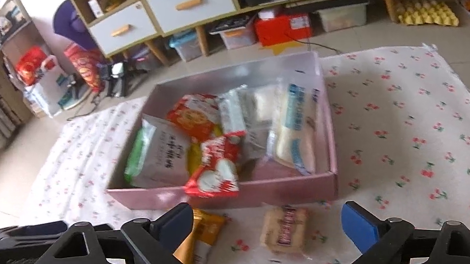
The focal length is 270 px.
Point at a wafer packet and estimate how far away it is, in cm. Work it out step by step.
Pixel: (284, 233)
Edge pixels: (262, 227), (306, 231)
Size in the image = √((306 − 262)² + (231 − 227)²) = 44 px
Real size ≈ 3.7 cm
Depth = focal length × real size / size in the image = 270 × 3.7 / 44 = 22.7 cm
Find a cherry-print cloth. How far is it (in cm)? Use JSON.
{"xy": [429, 145], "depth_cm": 24.2}
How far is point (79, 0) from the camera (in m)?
0.933
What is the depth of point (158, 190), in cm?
24.1
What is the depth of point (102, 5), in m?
0.994
